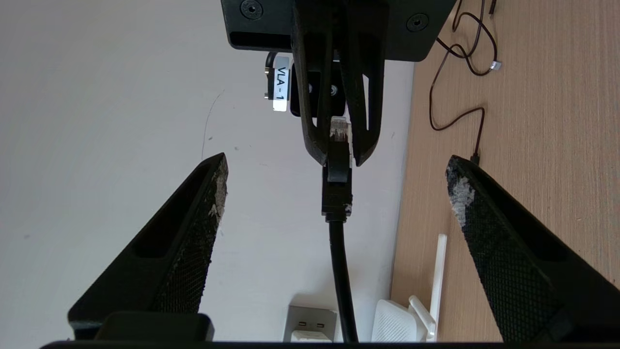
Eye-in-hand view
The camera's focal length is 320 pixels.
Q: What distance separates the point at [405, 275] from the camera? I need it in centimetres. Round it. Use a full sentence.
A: The range from the camera to the point at [405, 275] is 54 centimetres.
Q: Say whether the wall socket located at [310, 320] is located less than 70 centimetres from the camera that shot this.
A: Yes
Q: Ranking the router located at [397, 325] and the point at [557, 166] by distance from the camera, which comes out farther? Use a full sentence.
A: Ranking the router located at [397, 325] and the point at [557, 166] by depth, the farther comes out as the router located at [397, 325].
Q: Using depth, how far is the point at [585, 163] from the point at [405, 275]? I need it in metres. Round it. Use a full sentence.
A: Going straight from the point at [585, 163] to the point at [405, 275] covers 0.32 metres.
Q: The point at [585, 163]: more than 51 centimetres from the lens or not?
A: No
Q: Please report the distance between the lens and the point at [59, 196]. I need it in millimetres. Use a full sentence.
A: Relative to the camera, the point at [59, 196] sits at a depth of 501 millimetres.
